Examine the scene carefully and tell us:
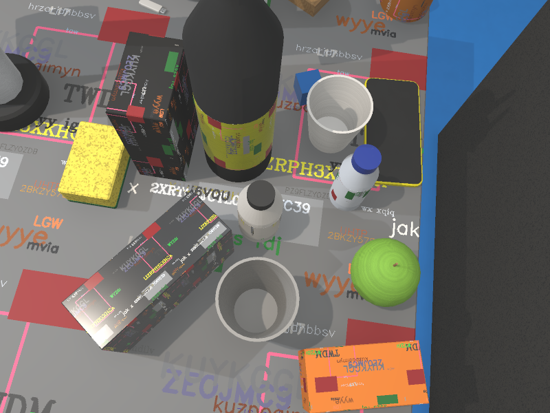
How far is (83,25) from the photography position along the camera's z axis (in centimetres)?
68.2

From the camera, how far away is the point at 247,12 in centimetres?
36.3

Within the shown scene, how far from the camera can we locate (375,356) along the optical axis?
490mm

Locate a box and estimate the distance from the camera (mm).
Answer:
[155,106], 467 mm

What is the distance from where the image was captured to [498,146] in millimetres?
1195

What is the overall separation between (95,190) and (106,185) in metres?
0.01

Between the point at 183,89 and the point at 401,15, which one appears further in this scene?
the point at 401,15

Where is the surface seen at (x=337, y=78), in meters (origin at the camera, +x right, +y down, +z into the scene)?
(0.078, -0.158, 0.586)

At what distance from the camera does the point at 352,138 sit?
592 mm

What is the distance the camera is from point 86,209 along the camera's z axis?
0.59 m

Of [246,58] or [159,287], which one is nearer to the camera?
[246,58]

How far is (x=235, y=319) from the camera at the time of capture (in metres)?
0.55

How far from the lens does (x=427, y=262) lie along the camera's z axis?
1526 mm

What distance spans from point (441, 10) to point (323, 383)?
1.78m

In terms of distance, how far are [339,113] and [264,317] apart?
11.31 inches

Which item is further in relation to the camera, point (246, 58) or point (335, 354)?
point (335, 354)

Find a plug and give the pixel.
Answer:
[152,6]

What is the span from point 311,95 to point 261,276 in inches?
9.02

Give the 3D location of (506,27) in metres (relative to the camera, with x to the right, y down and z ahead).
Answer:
(0.905, -0.701, 1.851)

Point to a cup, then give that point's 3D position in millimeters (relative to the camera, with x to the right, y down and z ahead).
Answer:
[257, 299], at (-21, 110, 565)
